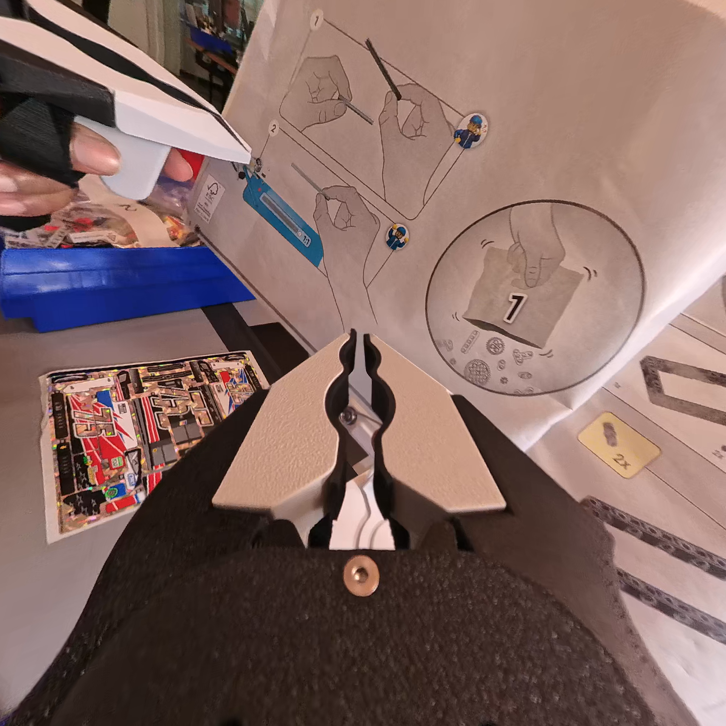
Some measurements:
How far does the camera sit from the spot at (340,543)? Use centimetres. 28.3 centimetres
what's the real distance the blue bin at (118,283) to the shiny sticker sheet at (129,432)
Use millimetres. 168 millimetres
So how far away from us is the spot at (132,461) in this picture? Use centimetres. 26.9 centimetres
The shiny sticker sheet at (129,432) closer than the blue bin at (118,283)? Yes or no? yes
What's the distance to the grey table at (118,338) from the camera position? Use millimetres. 354 millimetres
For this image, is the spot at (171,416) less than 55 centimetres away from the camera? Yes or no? yes
